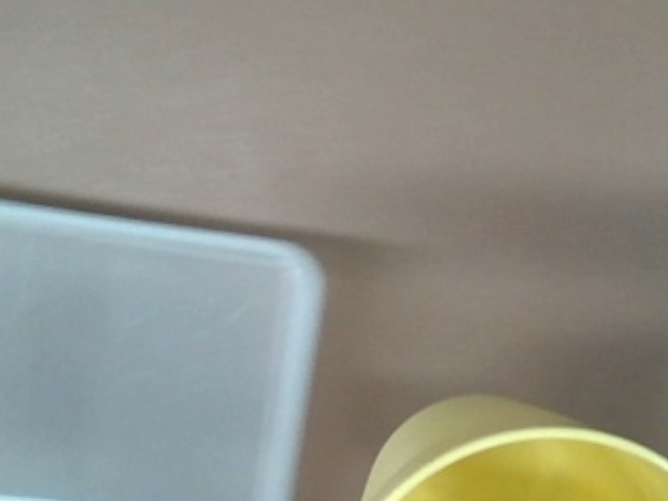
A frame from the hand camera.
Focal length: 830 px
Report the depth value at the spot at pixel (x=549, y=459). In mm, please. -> 221 millimeters.
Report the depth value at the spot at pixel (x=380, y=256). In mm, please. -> 358 millimeters.
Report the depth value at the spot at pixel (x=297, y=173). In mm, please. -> 358 millimeters.
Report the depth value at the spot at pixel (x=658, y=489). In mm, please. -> 166 millimeters.
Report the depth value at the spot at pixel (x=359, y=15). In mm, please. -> 352 millimeters.
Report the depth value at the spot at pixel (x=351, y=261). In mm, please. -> 359 millimeters.
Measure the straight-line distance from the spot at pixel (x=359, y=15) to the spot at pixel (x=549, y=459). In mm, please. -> 208 millimeters.
